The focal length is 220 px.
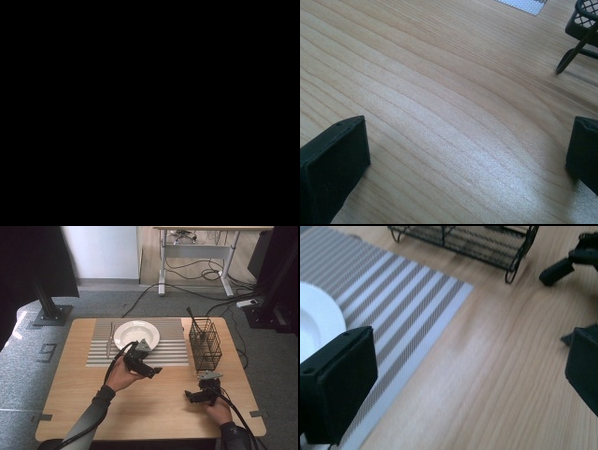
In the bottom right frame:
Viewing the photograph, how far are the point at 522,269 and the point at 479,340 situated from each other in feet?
0.453

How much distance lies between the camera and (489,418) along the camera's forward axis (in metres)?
0.215

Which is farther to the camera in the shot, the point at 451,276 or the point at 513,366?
the point at 451,276

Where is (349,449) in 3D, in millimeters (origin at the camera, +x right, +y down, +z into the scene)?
(-93, 104, 207)

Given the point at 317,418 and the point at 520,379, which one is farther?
the point at 520,379

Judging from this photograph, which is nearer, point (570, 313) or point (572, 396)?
point (572, 396)

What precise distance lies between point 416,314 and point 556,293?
19.0cm

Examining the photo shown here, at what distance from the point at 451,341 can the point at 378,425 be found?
0.383ft

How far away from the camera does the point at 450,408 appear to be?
0.221m

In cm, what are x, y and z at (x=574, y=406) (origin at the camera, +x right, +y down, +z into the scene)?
(12.7, 7.0, 21.7)

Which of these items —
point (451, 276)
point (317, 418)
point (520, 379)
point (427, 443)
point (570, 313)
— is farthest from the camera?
point (451, 276)

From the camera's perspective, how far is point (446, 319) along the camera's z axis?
277 millimetres

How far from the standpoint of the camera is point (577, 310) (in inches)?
10.91

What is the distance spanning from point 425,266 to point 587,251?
0.691 ft

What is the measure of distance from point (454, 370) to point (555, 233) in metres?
0.292

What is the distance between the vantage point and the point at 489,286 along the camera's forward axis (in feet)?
0.994

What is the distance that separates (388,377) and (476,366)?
0.096 metres

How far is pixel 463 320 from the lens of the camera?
27.5cm

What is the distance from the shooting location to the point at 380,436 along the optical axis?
0.212 metres

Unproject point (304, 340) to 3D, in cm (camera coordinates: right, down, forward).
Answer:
(-16.6, 0.3, 26.0)

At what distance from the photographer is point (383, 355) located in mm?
256

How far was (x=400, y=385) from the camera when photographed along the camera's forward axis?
236 mm

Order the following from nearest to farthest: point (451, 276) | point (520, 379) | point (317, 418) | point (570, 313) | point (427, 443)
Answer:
point (317, 418) < point (427, 443) < point (520, 379) < point (570, 313) < point (451, 276)
